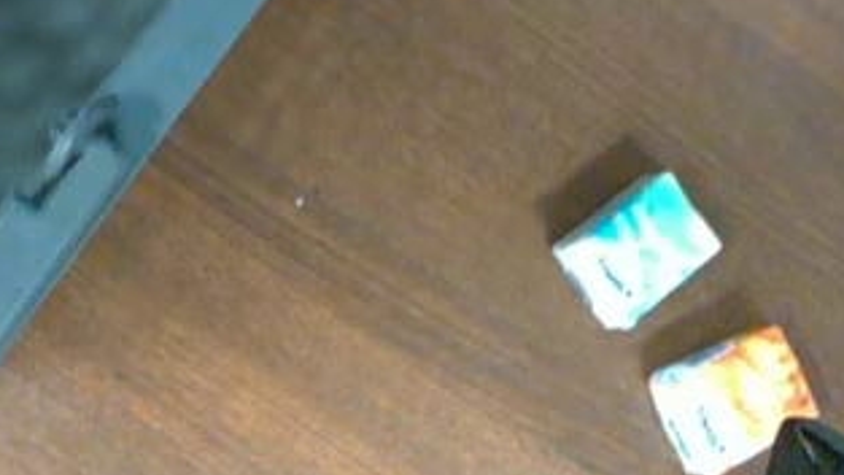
the green packet z distance from camera = 18.1 inches
the green packet width (real) = 3.0 inches
